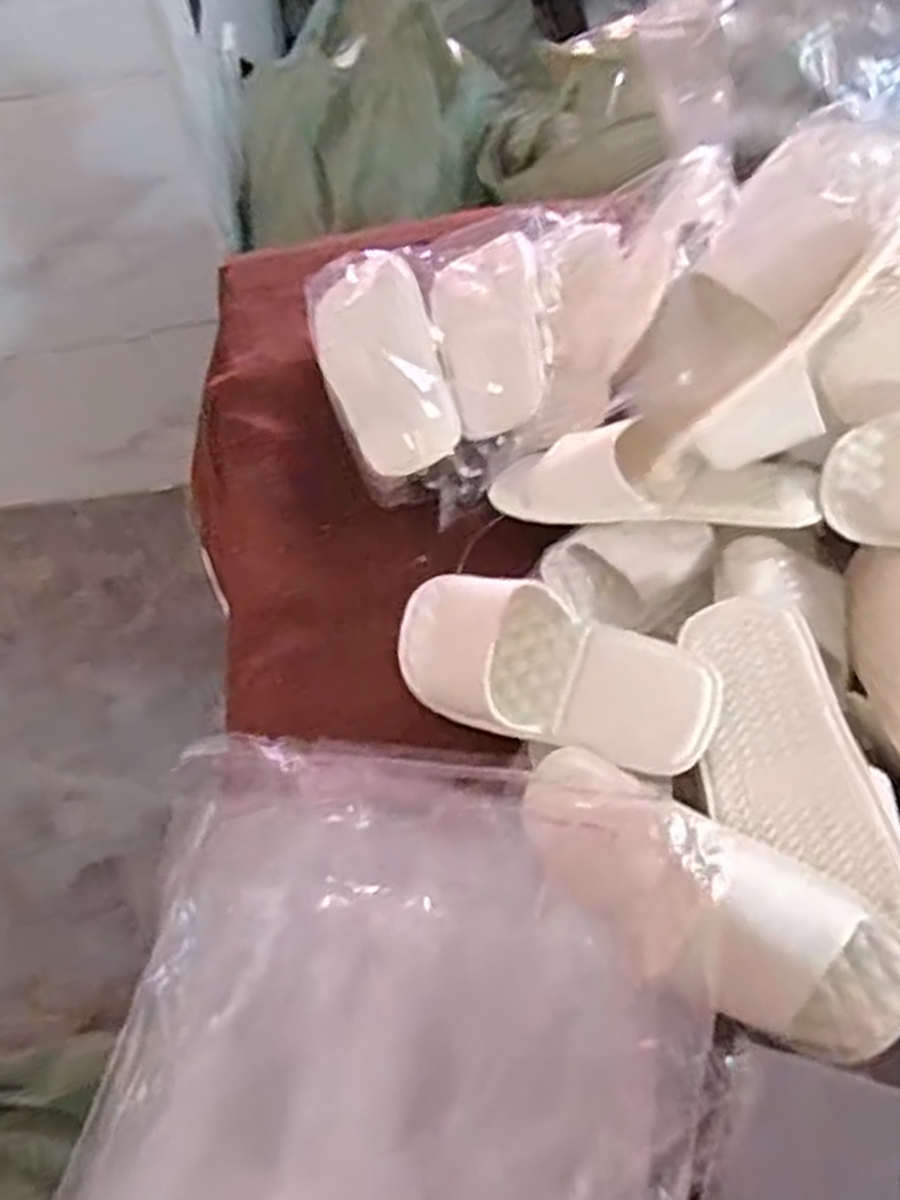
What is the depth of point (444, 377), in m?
0.791
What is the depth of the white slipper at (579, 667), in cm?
65.6
